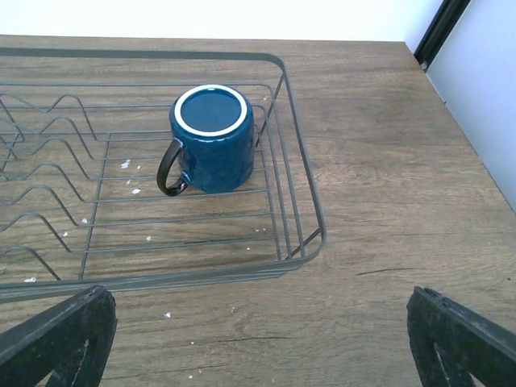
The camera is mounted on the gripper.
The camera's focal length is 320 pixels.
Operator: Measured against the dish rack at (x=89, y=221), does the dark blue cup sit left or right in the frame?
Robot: Right.
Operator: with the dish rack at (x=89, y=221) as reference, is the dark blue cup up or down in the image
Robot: Up.
